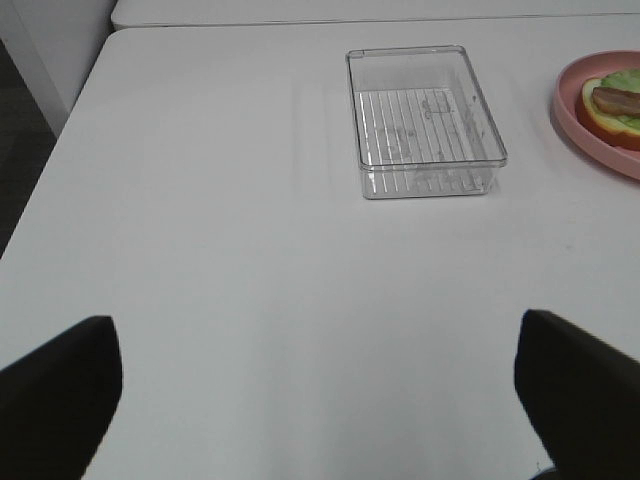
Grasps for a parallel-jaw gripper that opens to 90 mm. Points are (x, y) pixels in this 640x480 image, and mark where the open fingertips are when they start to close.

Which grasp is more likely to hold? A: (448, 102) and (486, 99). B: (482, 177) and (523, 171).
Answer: A

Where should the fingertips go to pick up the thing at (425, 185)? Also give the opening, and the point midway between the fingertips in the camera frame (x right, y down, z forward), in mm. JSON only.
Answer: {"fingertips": [[447, 106], [489, 102]], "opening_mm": 47, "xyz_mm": [163, -123, 535]}

